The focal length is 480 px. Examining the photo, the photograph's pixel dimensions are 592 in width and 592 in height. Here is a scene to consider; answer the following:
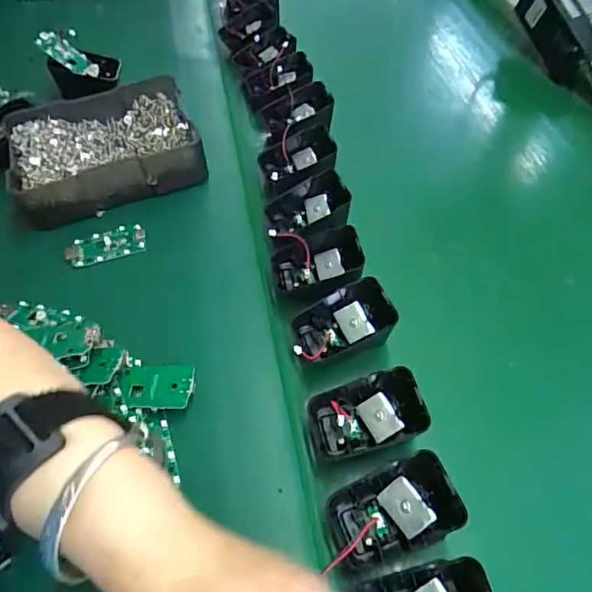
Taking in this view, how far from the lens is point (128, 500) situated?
18.8 cm

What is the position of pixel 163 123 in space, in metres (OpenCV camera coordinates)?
(-0.128, -0.167, 0.466)

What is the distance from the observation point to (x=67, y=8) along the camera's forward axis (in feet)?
2.23

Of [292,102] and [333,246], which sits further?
[292,102]

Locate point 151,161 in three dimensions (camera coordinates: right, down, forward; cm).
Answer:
(-12.2, -11.4, 40.7)

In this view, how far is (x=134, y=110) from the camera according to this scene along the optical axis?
47.2 cm

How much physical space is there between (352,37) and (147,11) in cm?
125.6

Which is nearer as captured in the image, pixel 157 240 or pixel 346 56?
pixel 157 240

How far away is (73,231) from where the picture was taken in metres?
0.44

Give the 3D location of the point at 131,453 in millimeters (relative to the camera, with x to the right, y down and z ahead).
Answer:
(-70, 68, 207)

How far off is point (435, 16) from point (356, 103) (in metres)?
0.55

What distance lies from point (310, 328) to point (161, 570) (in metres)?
0.21

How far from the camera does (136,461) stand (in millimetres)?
204

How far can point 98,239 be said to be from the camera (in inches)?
16.10

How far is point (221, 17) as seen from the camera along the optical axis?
0.60 m

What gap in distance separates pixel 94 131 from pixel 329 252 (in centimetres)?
26.9

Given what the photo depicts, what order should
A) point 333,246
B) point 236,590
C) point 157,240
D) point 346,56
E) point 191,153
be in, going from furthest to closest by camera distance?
point 346,56 → point 157,240 → point 191,153 → point 333,246 → point 236,590

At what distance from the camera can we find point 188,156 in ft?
1.39

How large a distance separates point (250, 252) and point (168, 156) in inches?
4.79

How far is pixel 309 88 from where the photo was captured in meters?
0.48

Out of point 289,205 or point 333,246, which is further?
point 289,205

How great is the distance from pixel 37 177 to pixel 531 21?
562 mm

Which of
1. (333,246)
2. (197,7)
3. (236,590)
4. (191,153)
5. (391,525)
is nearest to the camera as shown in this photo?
(236,590)
